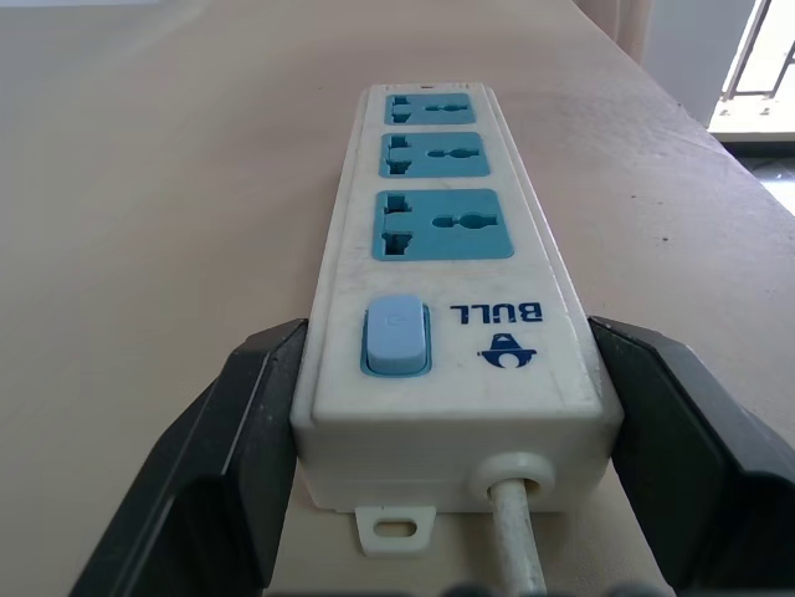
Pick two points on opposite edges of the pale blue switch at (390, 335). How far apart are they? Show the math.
Actual span ~ 1.0 cm
Endpoints: (367, 335), (425, 335)
Apparent span = 425 - 367 = 58 px
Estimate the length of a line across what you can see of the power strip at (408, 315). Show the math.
Actual span ~ 5.8 cm
Endpoints: (306, 345), (565, 270)
Apparent span = sqrt((565 - 306)**2 + (345 - 270)**2) = 270 px
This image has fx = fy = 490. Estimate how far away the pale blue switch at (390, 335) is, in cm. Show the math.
Distance = focal length * actual span / apparent span = 490 * 1.0 / 58 = 8.4 cm
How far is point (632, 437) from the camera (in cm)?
7.9
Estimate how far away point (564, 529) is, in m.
0.096
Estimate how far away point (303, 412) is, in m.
0.081
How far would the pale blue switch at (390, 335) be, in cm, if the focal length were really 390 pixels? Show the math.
Distance = focal length * actual span / apparent span = 390 * 1.0 / 58 = 6.7 cm
